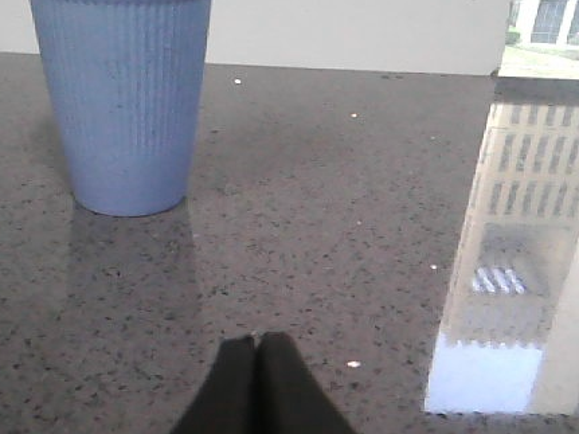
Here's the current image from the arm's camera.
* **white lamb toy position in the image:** Not found
* **camera-nearest of the surface at (233, 382) and the surface at (345, 141):** surface at (233, 382)
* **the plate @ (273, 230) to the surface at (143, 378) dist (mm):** No plate visible
* **light blue ribbed cup (x, y):** (121, 79)
* **farther item, the surface at (190, 242) vs the surface at (46, 329):** surface at (190, 242)
